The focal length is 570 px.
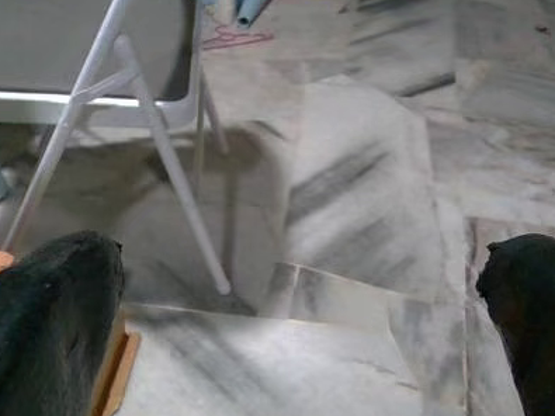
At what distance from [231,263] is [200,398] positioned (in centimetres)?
27.4

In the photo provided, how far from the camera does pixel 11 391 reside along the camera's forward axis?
60 millimetres

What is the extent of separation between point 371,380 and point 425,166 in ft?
1.870

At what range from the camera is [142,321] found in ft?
3.149

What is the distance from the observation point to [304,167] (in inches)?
50.11

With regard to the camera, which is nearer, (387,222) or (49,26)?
(49,26)

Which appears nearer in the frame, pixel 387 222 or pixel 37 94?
pixel 37 94

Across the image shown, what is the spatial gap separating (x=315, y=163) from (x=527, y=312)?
1207mm

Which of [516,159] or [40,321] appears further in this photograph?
[516,159]

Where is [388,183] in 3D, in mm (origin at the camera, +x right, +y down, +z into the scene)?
(242, -53, 1254)

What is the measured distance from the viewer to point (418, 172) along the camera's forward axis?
1288mm

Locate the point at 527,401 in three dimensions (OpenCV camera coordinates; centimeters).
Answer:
(3.9, 3.0, 8.8)

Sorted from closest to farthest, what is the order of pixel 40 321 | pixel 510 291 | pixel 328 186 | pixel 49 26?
1. pixel 40 321
2. pixel 510 291
3. pixel 49 26
4. pixel 328 186

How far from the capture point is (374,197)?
1.217 metres

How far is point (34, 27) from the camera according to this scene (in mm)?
849

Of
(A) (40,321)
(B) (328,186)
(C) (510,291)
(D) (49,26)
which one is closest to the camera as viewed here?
(A) (40,321)

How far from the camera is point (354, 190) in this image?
4.031ft

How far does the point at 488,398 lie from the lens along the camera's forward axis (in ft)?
2.956

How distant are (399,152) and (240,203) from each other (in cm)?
40.8

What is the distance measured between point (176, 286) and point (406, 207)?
50.9 cm

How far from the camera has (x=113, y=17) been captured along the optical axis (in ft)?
2.106

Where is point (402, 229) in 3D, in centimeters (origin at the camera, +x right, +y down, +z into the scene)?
(25.2, 4.4, 115.4)

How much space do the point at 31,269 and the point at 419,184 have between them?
123.1 cm
